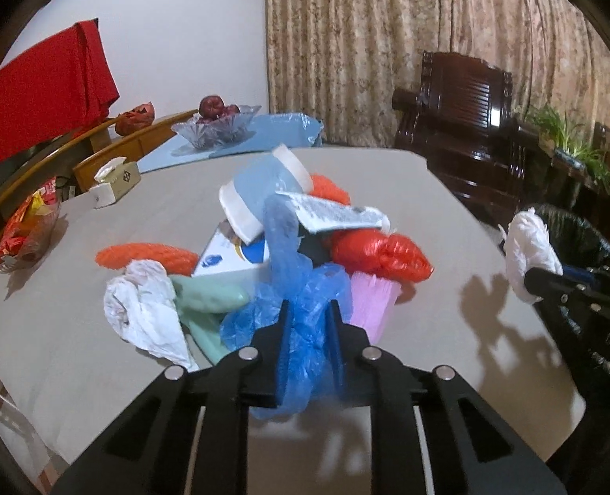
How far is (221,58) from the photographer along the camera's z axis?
1.551 m

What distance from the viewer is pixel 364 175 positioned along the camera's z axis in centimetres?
39.4

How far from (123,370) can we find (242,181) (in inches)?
7.96

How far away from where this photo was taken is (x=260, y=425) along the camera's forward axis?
0.405 feet

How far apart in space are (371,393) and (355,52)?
2.371 metres

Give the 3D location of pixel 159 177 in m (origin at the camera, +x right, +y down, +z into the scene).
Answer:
(-0.345, -0.165, 0.483)

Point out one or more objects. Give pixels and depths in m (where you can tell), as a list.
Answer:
- white tube (335, 215): 0.191 m
- blue plastic bag (296, 306)
- grey worktop (406, 188): 0.356 m
- pink packet (370, 306): 0.161 m

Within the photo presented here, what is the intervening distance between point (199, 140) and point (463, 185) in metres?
1.246

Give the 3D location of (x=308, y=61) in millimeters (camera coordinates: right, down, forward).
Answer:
(28, -1770, 1811)

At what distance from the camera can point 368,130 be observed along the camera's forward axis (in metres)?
2.013

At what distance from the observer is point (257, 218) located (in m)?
0.185

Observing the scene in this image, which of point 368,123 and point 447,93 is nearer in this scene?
point 447,93

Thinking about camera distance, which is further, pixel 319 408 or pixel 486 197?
pixel 486 197

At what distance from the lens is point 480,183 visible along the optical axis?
3.337ft

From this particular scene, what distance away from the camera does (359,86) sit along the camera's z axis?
178.7cm

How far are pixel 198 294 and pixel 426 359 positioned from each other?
16.5 centimetres

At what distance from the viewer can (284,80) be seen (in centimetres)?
206.3

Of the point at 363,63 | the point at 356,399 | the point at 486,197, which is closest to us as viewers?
the point at 356,399
